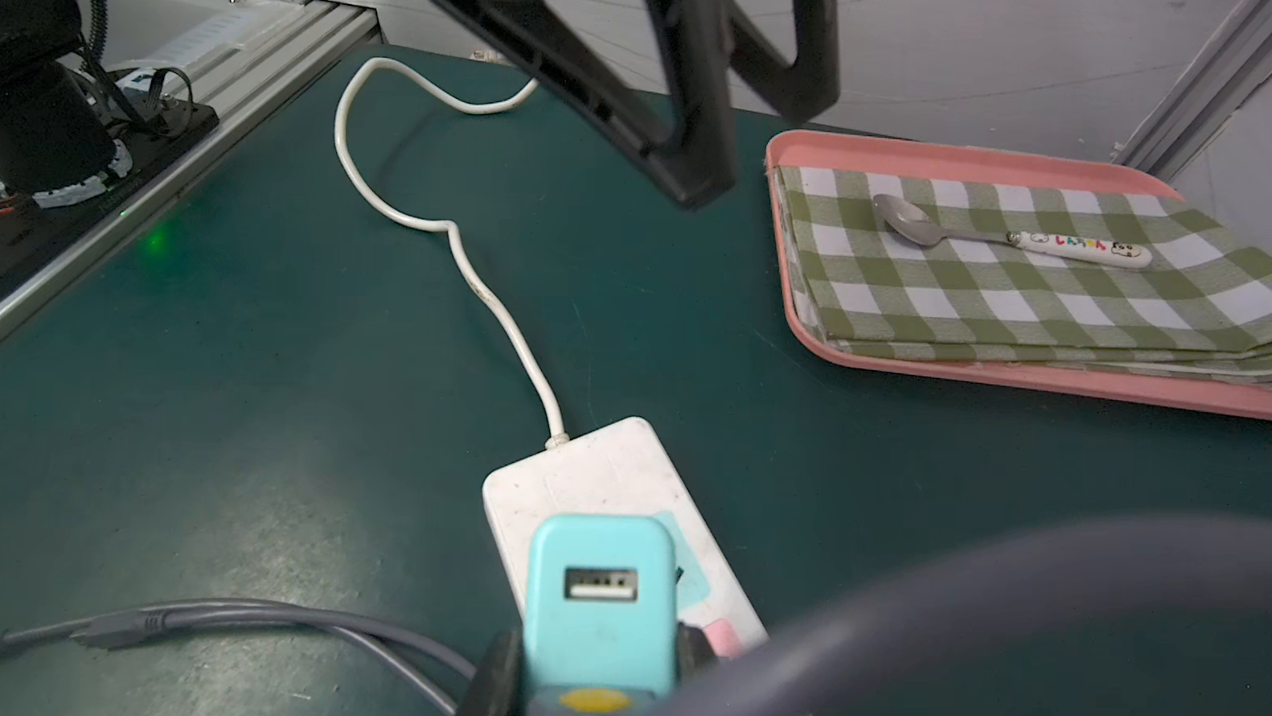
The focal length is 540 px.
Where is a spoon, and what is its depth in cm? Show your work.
Pixel: (903, 217)
Endpoints: (875, 214), (1137, 268)
Size in pixels = √((1137 − 875)² + (268 − 214)²) = 268 px
Physical size ≈ 18.5 cm
Distance = focal length × physical size / size in pixels = 540 × 18.5 / 268 = 37.3 cm
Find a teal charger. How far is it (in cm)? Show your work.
Pixel: (603, 559)
Endpoints: (526, 604), (675, 606)
Size in pixels = √((675 − 526)² + (606 − 604)²) = 149 px
Physical size ≈ 2.3 cm
Distance = focal length × physical size / size in pixels = 540 × 2.3 / 149 = 8.3 cm
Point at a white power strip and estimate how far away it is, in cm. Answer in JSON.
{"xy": [608, 472], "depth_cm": 23.3}
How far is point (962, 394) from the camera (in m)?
0.318
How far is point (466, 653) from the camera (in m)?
0.216
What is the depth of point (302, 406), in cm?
27.9
